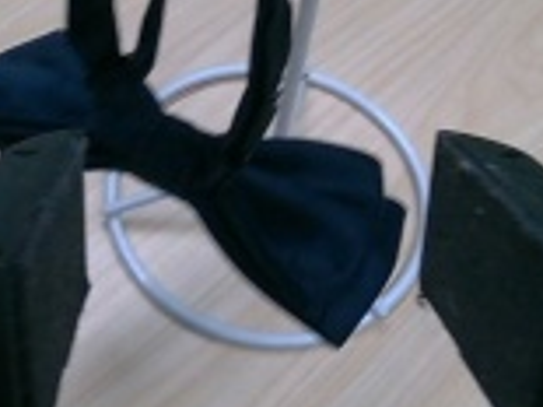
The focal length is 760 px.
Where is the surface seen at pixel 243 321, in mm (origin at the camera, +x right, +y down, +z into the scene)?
(-12, 45, 296)

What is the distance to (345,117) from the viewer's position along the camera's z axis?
1.155ft

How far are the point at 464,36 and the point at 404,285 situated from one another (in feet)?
0.479

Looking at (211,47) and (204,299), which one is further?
(211,47)

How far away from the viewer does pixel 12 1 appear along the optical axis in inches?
14.30

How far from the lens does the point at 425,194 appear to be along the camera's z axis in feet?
1.094

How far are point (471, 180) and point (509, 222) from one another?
0.010 metres

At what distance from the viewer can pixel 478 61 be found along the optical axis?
381 mm

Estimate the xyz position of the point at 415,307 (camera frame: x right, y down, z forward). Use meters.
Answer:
(0.056, 0.041, 0.310)

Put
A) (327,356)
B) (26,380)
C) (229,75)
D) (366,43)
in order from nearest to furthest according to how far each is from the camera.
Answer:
1. (26,380)
2. (327,356)
3. (229,75)
4. (366,43)

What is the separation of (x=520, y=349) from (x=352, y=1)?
326 mm

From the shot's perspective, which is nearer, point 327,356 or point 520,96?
point 327,356

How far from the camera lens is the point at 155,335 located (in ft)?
0.949

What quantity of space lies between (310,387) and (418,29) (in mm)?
194

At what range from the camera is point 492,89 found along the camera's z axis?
37.4 cm

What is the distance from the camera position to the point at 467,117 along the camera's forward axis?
36.3 centimetres

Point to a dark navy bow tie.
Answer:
[289,208]

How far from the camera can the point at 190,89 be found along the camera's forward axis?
0.348 metres
